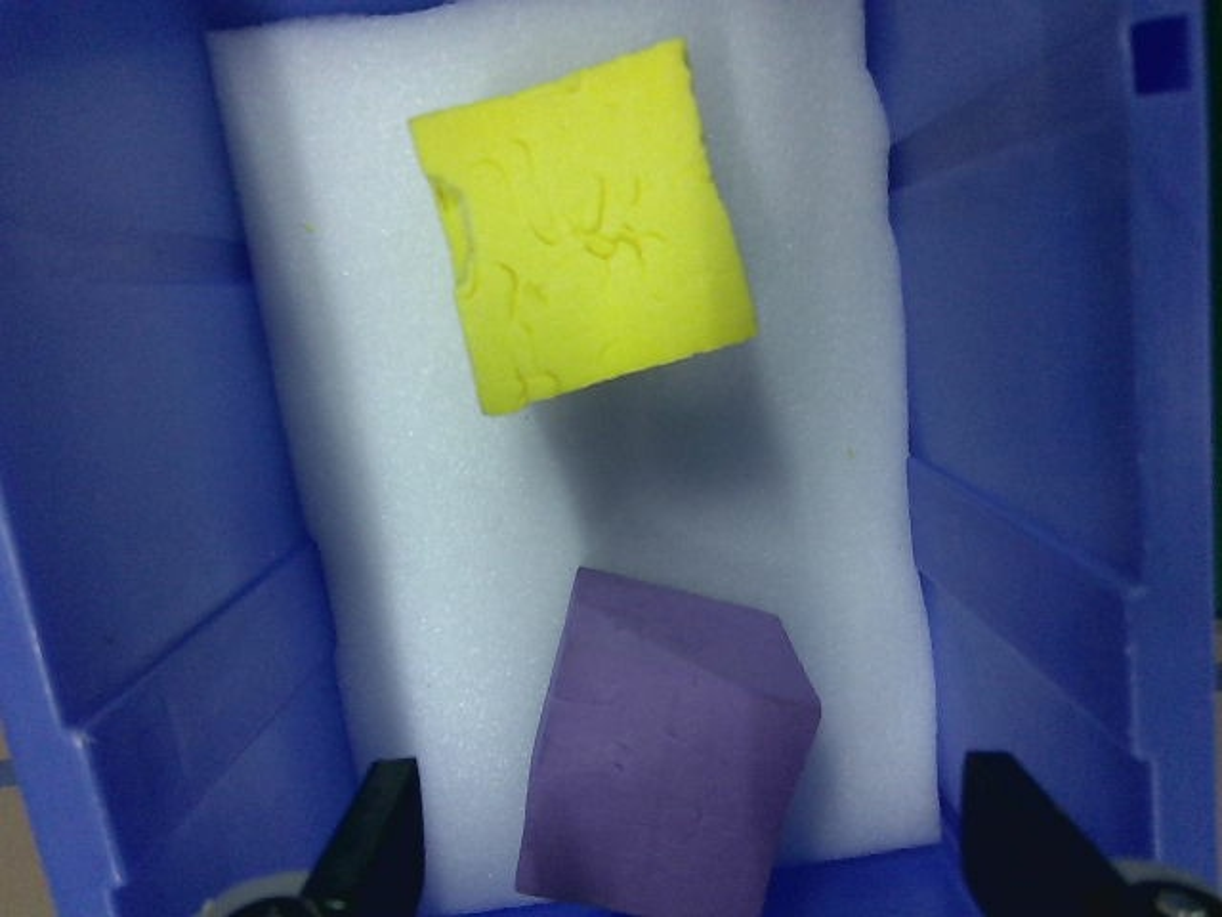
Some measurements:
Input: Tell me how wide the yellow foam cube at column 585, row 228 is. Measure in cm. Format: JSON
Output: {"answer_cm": 5.4}
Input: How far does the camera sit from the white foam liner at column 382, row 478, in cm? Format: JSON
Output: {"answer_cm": 24.4}
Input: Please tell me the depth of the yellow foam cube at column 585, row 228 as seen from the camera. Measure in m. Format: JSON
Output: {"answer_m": 0.173}
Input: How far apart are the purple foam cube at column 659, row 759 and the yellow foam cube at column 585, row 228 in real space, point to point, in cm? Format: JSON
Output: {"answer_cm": 11.6}
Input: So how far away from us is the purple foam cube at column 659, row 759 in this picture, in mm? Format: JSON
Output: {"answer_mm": 198}
